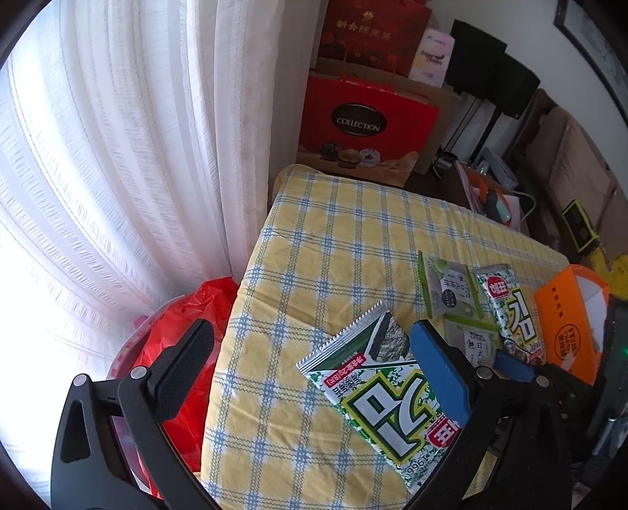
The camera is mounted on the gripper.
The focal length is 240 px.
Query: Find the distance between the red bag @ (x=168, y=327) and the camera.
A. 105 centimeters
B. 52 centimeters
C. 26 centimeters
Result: C
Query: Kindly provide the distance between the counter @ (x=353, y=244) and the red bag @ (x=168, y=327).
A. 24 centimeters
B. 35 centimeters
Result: A
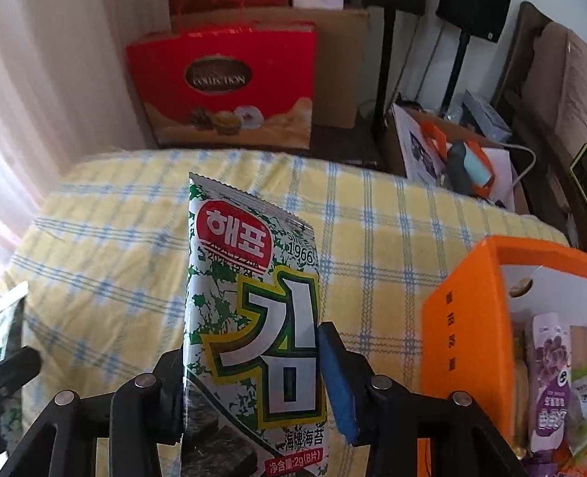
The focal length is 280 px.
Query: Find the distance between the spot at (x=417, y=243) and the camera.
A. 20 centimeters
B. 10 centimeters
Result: A
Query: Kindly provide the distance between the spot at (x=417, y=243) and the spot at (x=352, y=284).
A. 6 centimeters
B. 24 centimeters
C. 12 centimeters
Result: A
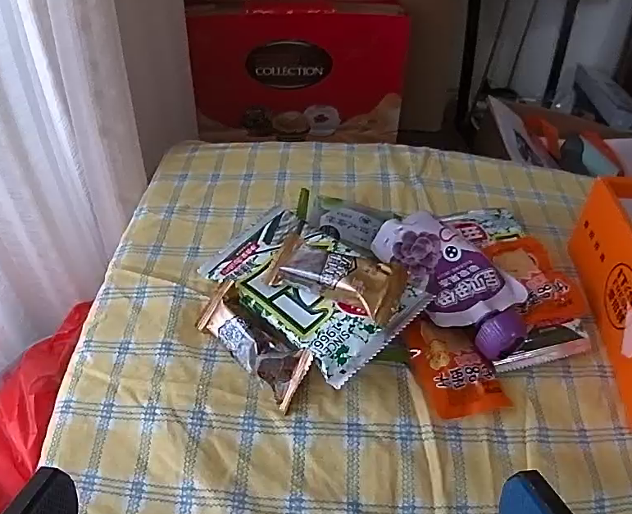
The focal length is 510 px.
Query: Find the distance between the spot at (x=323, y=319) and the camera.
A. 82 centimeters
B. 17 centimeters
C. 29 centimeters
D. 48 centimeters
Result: C
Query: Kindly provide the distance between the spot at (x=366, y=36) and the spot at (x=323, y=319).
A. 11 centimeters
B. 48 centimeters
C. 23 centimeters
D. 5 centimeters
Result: B
